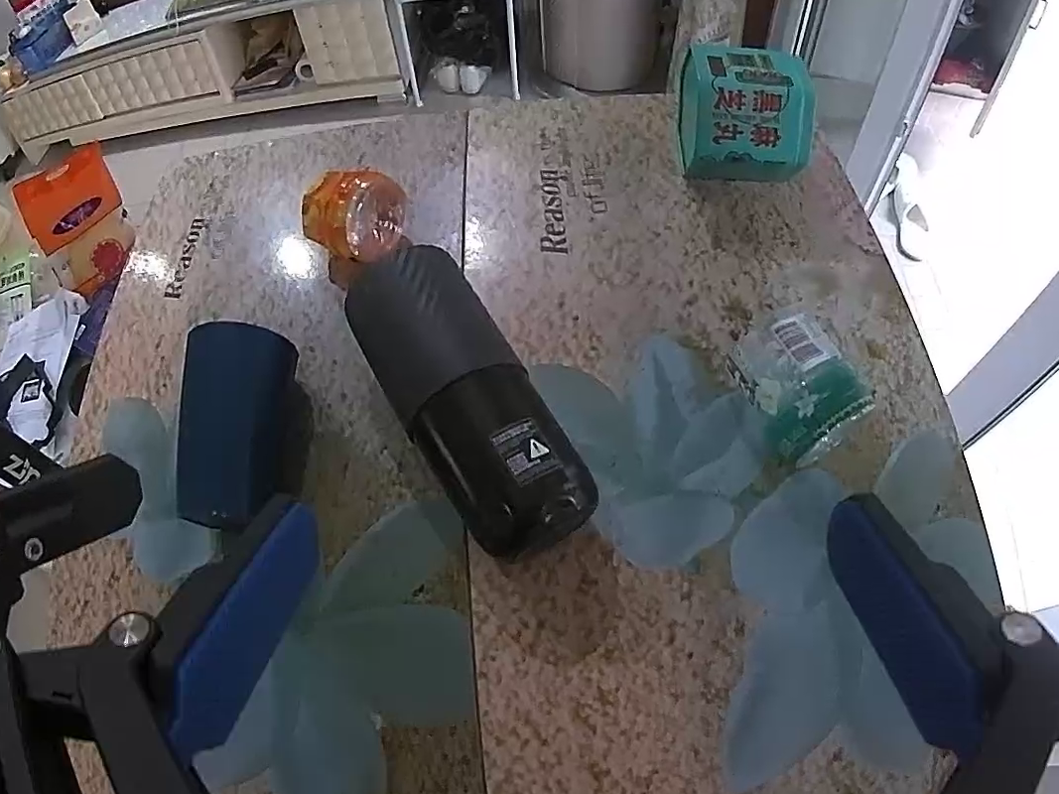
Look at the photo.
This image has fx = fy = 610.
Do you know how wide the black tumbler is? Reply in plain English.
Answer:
The width of the black tumbler is 68 mm.
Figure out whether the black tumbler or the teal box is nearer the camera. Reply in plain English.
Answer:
Checking the teal box against the black tumbler, the one with less depth is the black tumbler.
